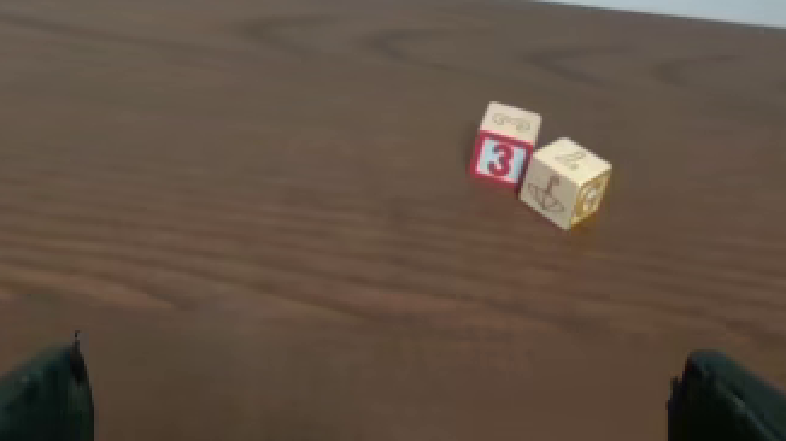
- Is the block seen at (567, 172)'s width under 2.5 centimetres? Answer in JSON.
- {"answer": false}
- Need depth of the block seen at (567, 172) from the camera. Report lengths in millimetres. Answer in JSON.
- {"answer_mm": 377}
